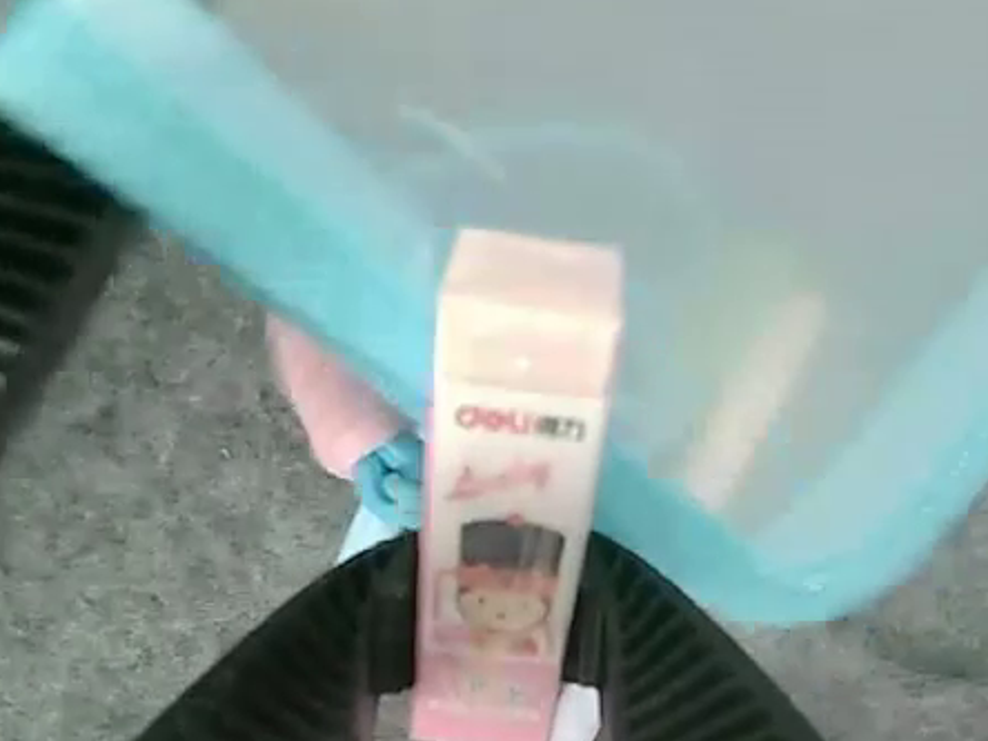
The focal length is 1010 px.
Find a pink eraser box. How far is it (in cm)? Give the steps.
Pixel: (508, 519)
Edge pixels: (425, 480), (590, 506)
Apparent size = √((590 - 425)² + (506 - 480)²) = 167 px
True size ≈ 1.8 cm
Depth = focal length · true size / apparent size = 1010 · 1.8 / 167 = 10.9 cm
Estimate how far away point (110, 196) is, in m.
0.11
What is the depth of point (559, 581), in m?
0.12
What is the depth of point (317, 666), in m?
0.10
